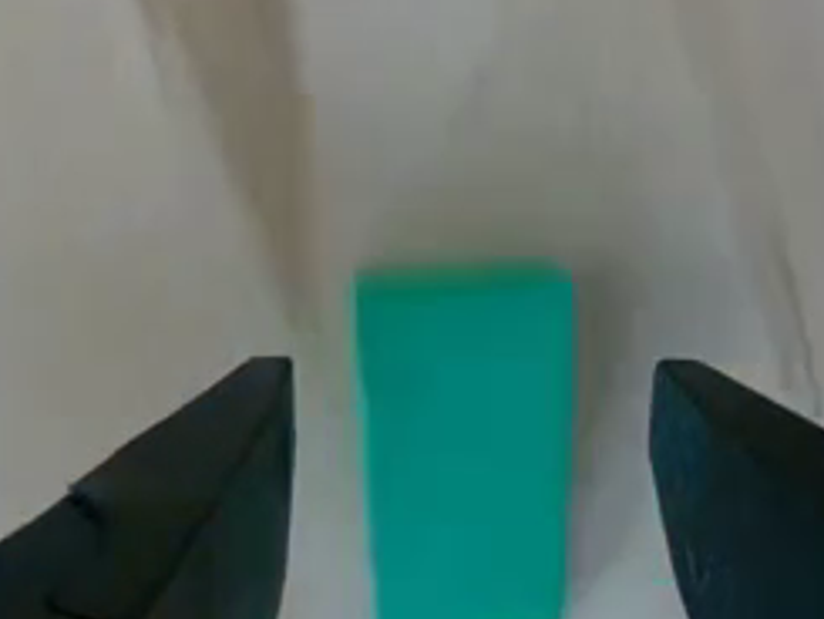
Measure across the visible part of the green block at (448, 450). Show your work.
Real span ~ 3.0 cm
Edges: (366, 454), (574, 444)
Span in pixels = sqrt((574 - 366)**2 + (454 - 444)**2) = 208 px
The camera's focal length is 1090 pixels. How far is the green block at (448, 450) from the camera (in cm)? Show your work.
Distance from the camera = focal length * real span / span in pixels = 1090 * 3.0 / 208 = 15.7 cm
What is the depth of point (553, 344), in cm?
15.5
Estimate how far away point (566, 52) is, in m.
0.179
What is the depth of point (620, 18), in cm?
17.9
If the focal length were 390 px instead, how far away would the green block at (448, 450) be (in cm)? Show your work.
Distance from the camera = focal length * real span / span in pixels = 390 * 3.0 / 208 = 5.6 cm
